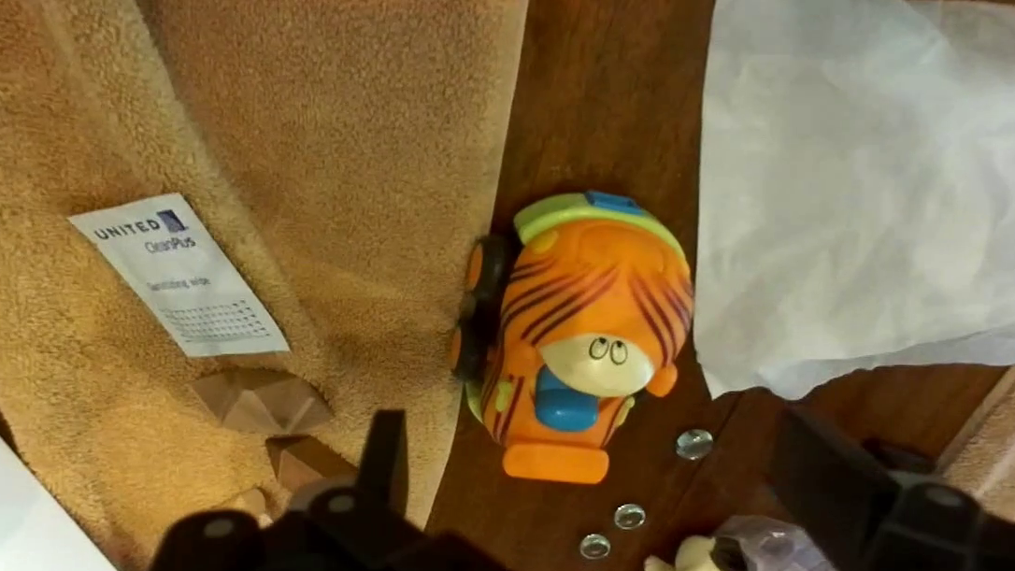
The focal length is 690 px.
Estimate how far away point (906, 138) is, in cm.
27.2
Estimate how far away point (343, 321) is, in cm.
31.8
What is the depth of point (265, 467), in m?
0.363
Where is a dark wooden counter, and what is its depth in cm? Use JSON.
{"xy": [610, 104], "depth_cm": 27.2}
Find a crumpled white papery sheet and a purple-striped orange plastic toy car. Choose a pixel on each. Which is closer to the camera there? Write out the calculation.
Crumpled white papery sheet: pixel (872, 206), depth ≈ 29.1 cm
Purple-striped orange plastic toy car: pixel (578, 290), depth ≈ 25.5 cm
Compare the depths: 25.5 < 29.1
Answer: purple-striped orange plastic toy car
